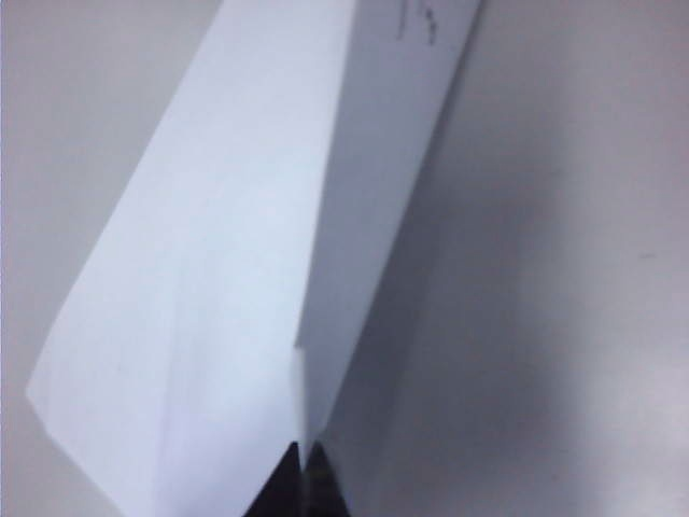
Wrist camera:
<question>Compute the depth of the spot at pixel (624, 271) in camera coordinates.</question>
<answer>14.6 centimetres</answer>
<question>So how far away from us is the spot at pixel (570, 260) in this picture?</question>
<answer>15.2 centimetres</answer>
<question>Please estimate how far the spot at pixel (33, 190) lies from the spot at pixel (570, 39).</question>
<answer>25.5 centimetres</answer>
